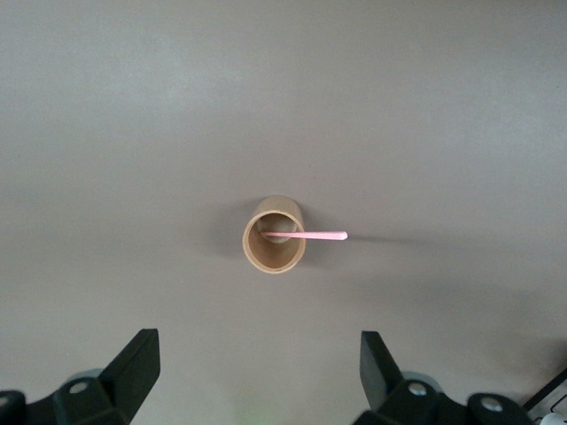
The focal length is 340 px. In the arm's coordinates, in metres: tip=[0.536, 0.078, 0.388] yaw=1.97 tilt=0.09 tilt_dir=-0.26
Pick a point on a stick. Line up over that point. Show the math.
Stick: pixel (306, 235)
Spot straight below the gripper: (289, 206)
Error right in the image: about 0.024 m
Error up in the image: about -0.013 m
Image right, in the arm's axes = (cos(yaw), sin(yaw)) = (cos(1.97), sin(1.97)) = (-0.389, 0.921)
Image up, in the arm's axes = (-sin(yaw), cos(yaw)) = (-0.921, -0.389)
Move = error right * image right + error up * image up = 0.024 * (-0.389, 0.921) + (-0.013) * (-0.921, -0.389) = (0.003, 0.027) m
Goal = tip + move = (0.536, 0.078) + (0.003, 0.027) = (0.539, 0.105) m
Length of the move = sqrt(0.003^2 + 0.027^2) = 0.027 m
Lined up before moving (within 0.02 m)? 0.027 >= 0.02, so no
